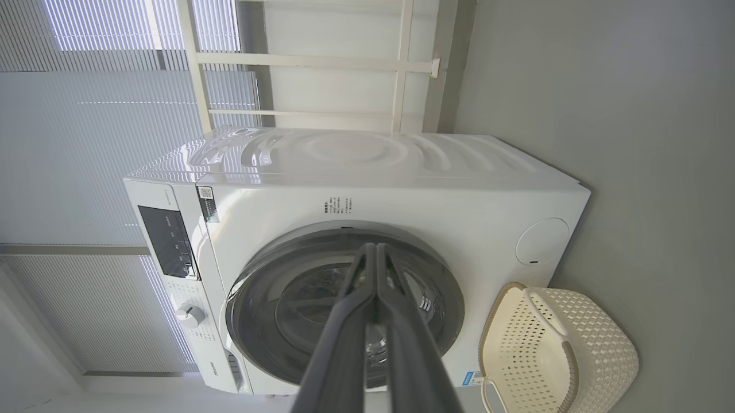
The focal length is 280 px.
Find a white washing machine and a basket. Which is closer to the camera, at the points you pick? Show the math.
White washing machine: pixel (402, 190), depth ≈ 45.5 cm
Basket: pixel (597, 350), depth ≈ 38.8 cm
Comparison: 38.8 < 45.5
Answer: basket
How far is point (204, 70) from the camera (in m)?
1.046
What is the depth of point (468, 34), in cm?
101.6
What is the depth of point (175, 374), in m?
1.821
